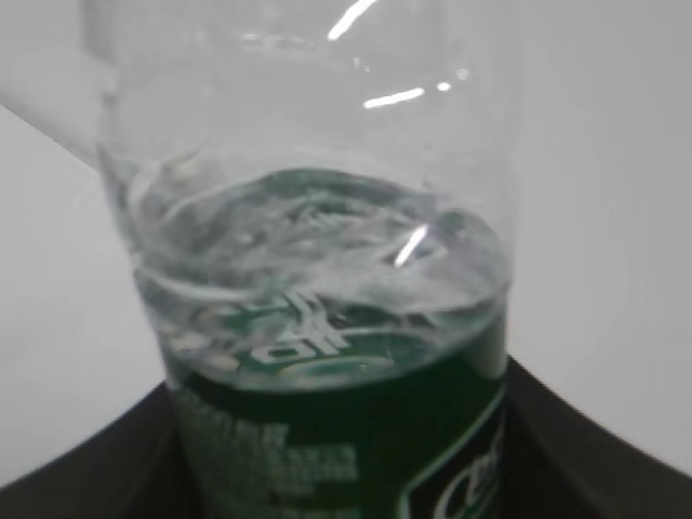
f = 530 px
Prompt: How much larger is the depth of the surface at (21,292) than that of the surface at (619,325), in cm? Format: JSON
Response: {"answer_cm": 7.5}

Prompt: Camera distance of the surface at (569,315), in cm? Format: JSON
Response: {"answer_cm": 38.1}

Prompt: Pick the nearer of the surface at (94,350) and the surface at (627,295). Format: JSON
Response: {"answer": "surface at (627,295)"}

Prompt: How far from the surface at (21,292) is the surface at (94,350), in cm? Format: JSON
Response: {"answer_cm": 8.6}

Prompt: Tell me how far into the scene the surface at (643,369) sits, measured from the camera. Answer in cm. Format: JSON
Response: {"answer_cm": 37.6}

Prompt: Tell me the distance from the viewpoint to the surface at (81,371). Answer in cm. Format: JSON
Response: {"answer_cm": 41.0}

